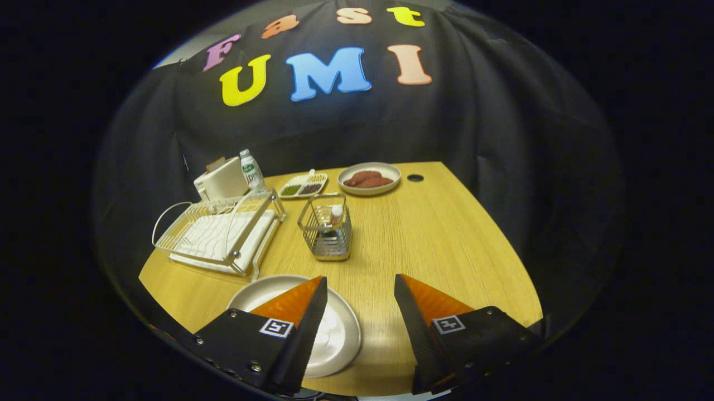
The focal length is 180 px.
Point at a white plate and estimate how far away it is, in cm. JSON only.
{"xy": [387, 170], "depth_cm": 60.7}
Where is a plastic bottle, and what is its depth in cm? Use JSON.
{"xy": [249, 165], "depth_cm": 50.0}
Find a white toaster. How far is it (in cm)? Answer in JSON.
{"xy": [221, 184], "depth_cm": 47.3}
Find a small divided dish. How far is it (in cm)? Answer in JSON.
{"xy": [303, 185], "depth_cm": 58.6}
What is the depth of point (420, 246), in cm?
31.9
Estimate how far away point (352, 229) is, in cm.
38.9
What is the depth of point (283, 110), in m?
0.635
